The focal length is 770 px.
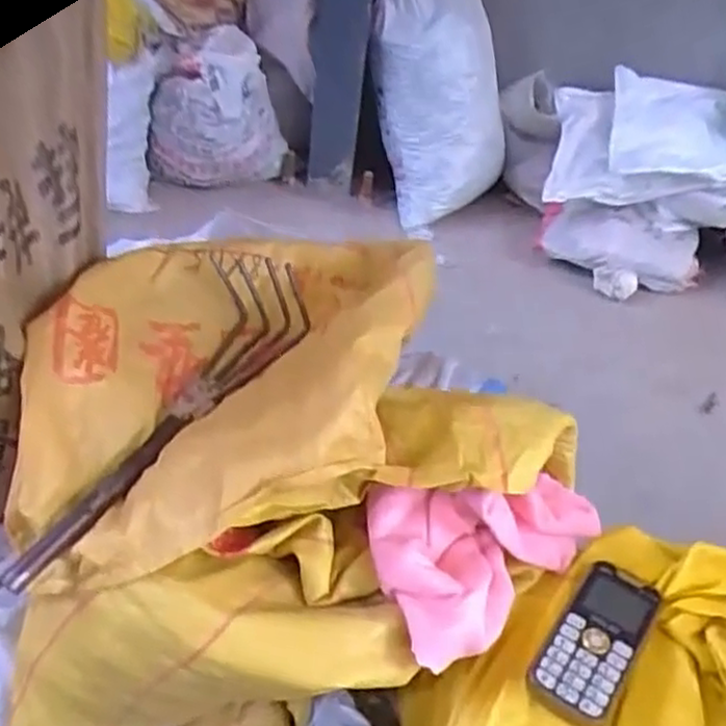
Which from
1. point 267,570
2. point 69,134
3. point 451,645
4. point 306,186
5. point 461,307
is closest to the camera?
point 451,645

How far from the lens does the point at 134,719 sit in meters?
0.556

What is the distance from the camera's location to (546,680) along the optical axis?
519mm

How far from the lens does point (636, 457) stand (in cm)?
162.2

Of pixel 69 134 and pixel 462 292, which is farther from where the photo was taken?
pixel 462 292

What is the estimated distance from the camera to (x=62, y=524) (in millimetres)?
534

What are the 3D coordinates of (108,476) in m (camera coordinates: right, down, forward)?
(-0.187, 0.084, 0.568)

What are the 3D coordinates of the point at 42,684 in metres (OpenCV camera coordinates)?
(-0.238, 0.239, 0.575)

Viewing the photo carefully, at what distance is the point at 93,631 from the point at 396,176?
1557 mm

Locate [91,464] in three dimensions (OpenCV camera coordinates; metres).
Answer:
(-0.199, 0.074, 0.565)

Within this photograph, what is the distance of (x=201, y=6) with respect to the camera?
5.576ft

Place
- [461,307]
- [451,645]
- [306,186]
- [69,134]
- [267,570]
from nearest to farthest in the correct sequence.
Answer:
[451,645], [267,570], [69,134], [461,307], [306,186]

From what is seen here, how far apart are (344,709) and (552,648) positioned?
16.5 cm

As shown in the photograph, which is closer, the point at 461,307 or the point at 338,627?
the point at 338,627

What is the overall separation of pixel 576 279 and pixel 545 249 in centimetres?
10.4

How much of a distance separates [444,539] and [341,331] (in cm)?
17.5

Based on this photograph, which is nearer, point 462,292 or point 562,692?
point 562,692

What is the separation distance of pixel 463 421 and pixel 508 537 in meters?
0.097

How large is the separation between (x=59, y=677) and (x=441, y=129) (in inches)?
64.33

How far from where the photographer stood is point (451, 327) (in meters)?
1.773

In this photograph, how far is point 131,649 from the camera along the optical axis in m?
0.516

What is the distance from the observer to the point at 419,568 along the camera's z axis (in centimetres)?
53.7

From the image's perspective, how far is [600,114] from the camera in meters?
2.130
